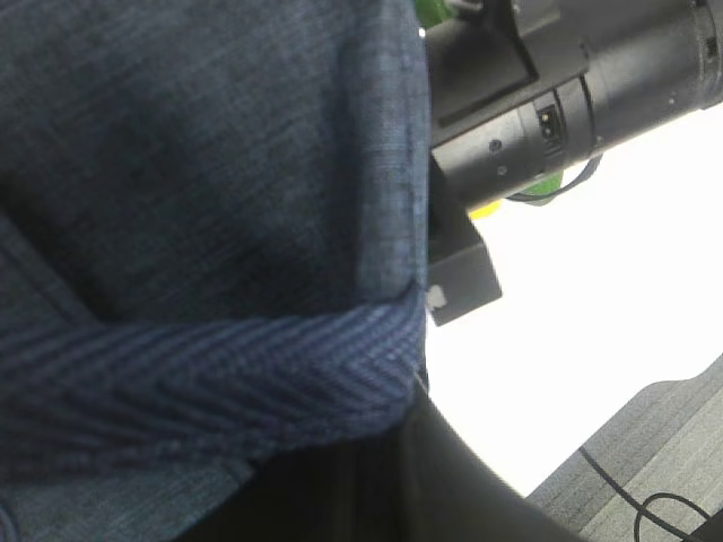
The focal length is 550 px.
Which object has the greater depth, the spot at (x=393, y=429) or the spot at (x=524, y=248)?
the spot at (x=524, y=248)
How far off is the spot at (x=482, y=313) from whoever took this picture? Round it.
roughly 33 centimeters
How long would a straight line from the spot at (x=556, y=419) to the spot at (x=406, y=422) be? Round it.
roughly 29 centimeters
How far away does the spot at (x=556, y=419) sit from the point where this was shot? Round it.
roughly 34 centimeters
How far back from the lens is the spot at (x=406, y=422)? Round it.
roughly 9 centimeters
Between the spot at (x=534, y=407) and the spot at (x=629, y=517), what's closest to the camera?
the spot at (x=534, y=407)
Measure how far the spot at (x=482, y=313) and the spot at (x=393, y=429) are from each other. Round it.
roughly 25 centimeters
